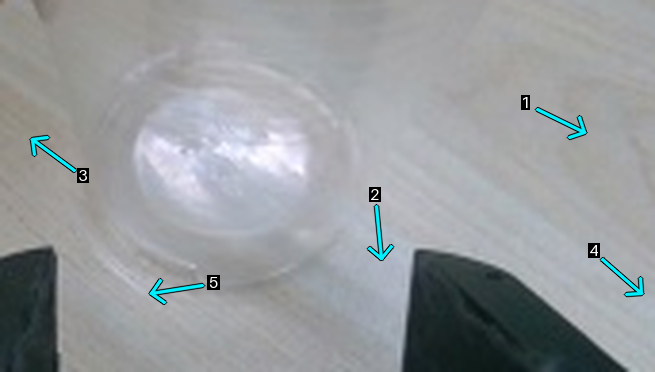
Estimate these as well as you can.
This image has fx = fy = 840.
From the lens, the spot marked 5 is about 138 millimetres away.
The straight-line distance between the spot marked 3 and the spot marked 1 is 104 millimetres.
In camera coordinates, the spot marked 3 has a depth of 148 millimetres.
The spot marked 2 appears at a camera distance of 150 millimetres.
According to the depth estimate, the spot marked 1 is 172 millimetres from the camera.
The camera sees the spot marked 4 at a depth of 156 millimetres.
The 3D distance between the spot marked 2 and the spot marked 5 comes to 41 millimetres.
